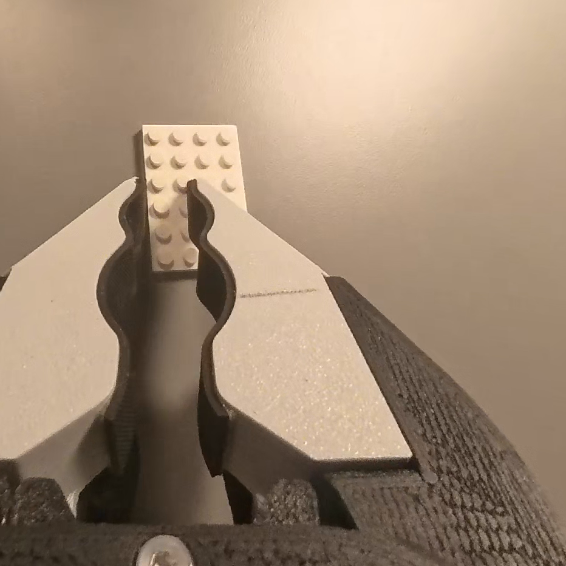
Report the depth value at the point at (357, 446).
The point at (357, 446) sits about 7.3 centimeters away.
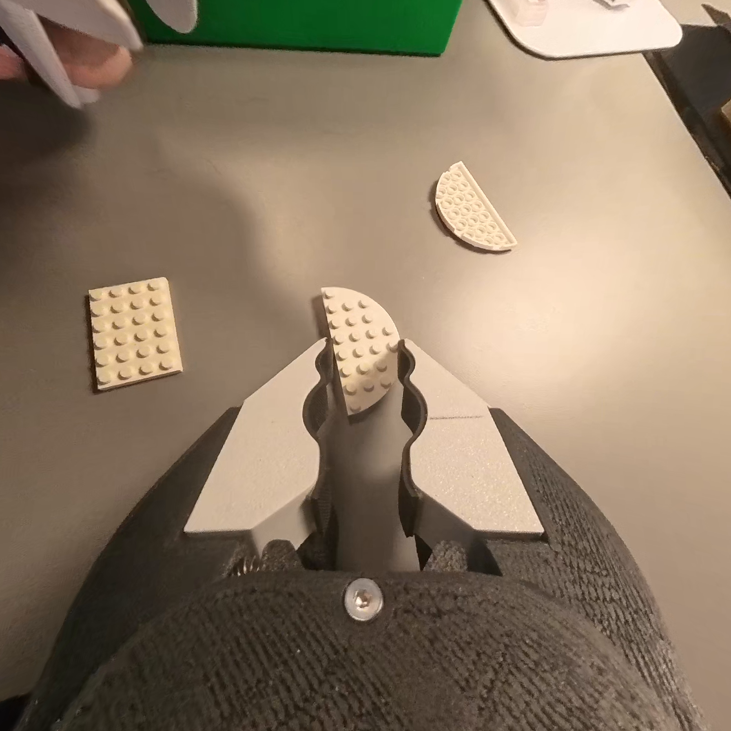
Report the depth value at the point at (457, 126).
The point at (457, 126) sits about 22.0 centimeters away.
